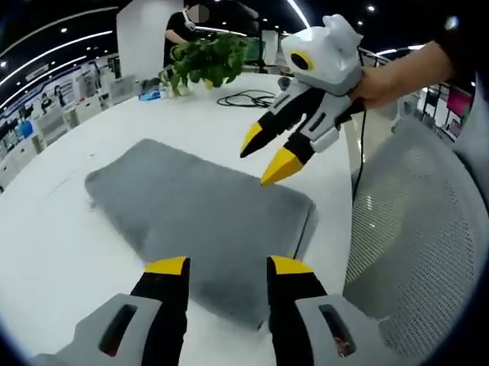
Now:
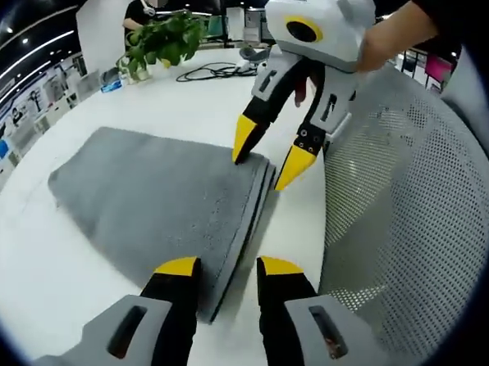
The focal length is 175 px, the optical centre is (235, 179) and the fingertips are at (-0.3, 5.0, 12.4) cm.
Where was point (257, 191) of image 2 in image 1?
[301, 228]
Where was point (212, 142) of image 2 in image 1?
[250, 172]
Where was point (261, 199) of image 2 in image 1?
[303, 236]
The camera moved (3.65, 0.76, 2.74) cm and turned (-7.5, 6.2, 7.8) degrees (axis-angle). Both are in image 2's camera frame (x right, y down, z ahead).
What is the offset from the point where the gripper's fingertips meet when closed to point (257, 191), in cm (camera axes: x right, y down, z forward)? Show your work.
In image 1: (301, 228)
Lens distortion: too large to triangulate
Depth by eye ≈ 16.4 cm
Right of the camera = (x − centre x) × depth ÷ focal length = (257 − 235) × 16.4 ÷ 175 = 2.1 cm
Down from the camera = (y − centre y) × depth ÷ focal length = (191 − 179) × 16.4 ÷ 175 = 1.1 cm
Offset = (right, down, depth) − fingertips = (2.1, 1.1, 16.4) − (-0.3, 5.0, 12.4) = (2.4, -3.9, 4.0) cm
If I closed now, would that point be between the fingertips? no
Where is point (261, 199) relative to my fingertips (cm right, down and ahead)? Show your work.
In image 1: (303, 236)
Lens distortion: too large to triangulate
Depth by eye ≈ 16.7 cm
Right of the camera = (x − centre x) × depth ÷ focal length = (261 − 235) × 16.7 ÷ 175 = 2.5 cm
Down from the camera = (y − centre y) × depth ÷ focal length = (199 − 179) × 16.7 ÷ 175 = 1.9 cm
Offset = (right, down, depth) − fingertips = (2.5, 1.9, 16.7) − (-0.3, 5.0, 12.4) = (2.8, -3.1, 4.3) cm
If I closed now, would that point be between the fingertips? no
